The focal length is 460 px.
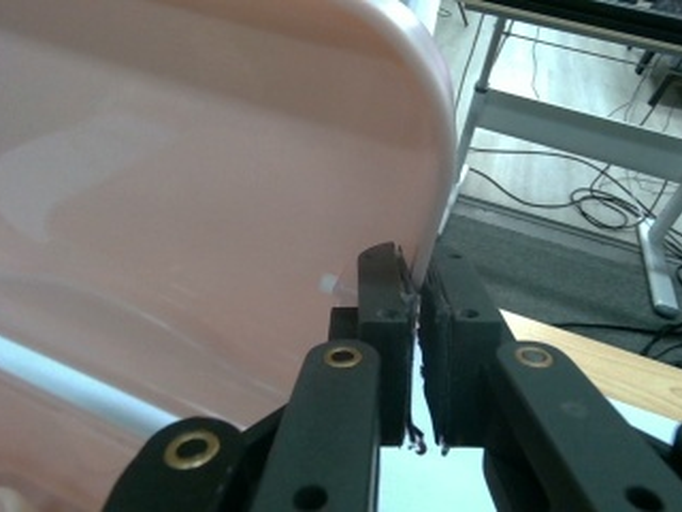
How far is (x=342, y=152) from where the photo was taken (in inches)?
5.62

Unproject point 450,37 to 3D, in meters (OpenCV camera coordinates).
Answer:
(0.729, -1.445, 3.011)

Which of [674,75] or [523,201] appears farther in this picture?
[674,75]

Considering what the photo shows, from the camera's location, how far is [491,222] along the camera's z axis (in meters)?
1.585

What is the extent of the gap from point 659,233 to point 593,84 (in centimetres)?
136.7

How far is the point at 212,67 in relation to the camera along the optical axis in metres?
0.155

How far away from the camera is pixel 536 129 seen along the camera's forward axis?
4.938 ft

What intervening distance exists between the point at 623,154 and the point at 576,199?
12.35 inches

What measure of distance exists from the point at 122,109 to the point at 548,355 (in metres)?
0.172

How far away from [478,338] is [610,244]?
68.48 inches

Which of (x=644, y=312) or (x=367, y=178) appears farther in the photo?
(x=644, y=312)

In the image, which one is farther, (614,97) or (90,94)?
(614,97)

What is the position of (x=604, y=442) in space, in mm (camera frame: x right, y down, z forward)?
(31, 22, 52)

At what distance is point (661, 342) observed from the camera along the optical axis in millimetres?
1252

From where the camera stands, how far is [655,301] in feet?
4.368

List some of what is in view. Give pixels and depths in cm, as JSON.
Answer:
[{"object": "lid", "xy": [184, 169], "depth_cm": 17.5}]

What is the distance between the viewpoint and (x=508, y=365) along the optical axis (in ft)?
0.220

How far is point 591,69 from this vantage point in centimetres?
271.2
